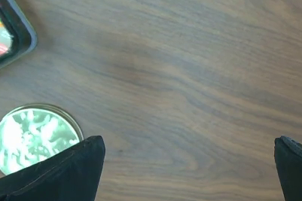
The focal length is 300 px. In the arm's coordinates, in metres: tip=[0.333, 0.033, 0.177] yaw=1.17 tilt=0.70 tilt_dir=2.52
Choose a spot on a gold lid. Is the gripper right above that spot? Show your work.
Gold lid: pixel (35, 137)
Spot straight below the gripper: (159, 92)
Gap right in the image ≈ -0.123 m
Gap up in the image ≈ -0.040 m
Image right, in the arm's axes = (cos(yaw), sin(yaw)) = (cos(1.17), sin(1.17)) = (0.390, 0.921)
Image up, in the arm's axes = (-sin(yaw), cos(yaw)) = (-0.921, 0.390)
Move = gap right · image right + gap up · image up = -0.123 · (0.390, 0.921) + (-0.040) · (-0.921, 0.390) = (-0.011, -0.129) m
Goal = tip + move = (0.333, 0.033) + (-0.011, -0.129) = (0.322, -0.096) m
Distance to move = √((-0.011)² + (-0.129)²) = 0.129 m
Lined up (within 0.02 m)? 0.129 ≥ 0.02, so no
